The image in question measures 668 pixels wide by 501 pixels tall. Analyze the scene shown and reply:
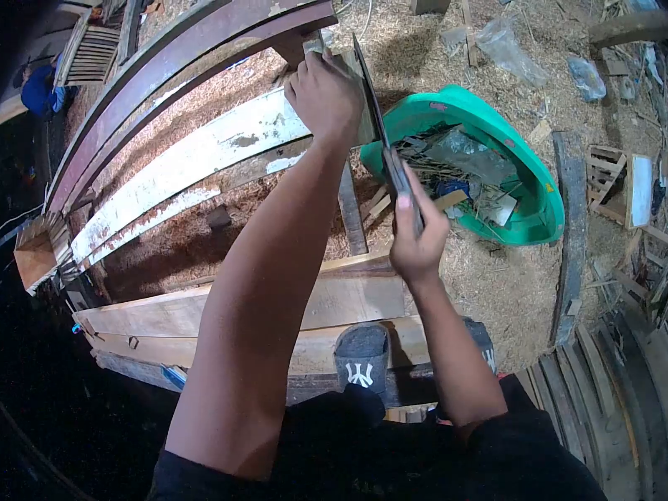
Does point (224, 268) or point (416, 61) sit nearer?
point (224, 268)

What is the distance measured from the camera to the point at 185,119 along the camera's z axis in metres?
0.814

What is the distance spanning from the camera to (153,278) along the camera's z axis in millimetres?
1175

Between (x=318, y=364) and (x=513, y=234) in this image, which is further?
(x=513, y=234)

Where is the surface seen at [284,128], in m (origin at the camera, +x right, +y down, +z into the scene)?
(-0.081, -0.188, 0.361)

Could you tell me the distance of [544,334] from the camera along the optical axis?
971mm

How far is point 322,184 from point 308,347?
0.414 metres

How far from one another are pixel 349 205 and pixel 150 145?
1.097 meters

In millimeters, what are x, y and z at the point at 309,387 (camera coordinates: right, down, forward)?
(-67, 331, 558)

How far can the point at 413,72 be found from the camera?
702mm

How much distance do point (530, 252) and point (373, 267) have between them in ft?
2.880

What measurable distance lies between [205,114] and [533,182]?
1.219 meters

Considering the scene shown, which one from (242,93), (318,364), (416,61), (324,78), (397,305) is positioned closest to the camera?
(324,78)

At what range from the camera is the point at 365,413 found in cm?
43.1

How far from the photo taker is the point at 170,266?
1.083 meters

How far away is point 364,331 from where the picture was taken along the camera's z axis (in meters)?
0.462

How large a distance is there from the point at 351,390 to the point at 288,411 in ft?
0.567

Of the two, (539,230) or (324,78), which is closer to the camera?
(324,78)

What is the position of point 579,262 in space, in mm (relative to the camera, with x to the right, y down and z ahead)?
(1097, 45, 757)

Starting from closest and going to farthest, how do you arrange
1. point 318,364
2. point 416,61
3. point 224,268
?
1. point 224,268
2. point 318,364
3. point 416,61

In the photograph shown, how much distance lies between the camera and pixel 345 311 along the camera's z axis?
473mm

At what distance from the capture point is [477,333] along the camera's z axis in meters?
0.453

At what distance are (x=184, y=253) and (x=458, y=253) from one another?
1164mm
